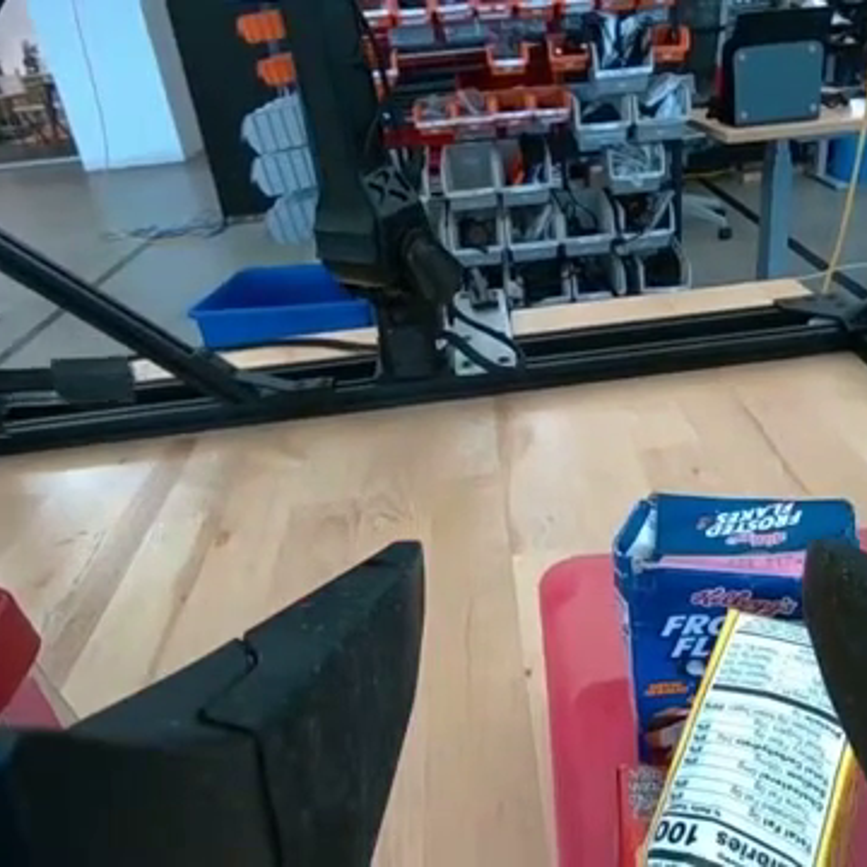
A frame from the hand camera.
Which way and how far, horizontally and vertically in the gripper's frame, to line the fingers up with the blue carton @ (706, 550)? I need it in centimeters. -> 4.5 centimeters right and 7.0 centimeters down
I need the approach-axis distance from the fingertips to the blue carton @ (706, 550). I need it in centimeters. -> 13.4 centimeters
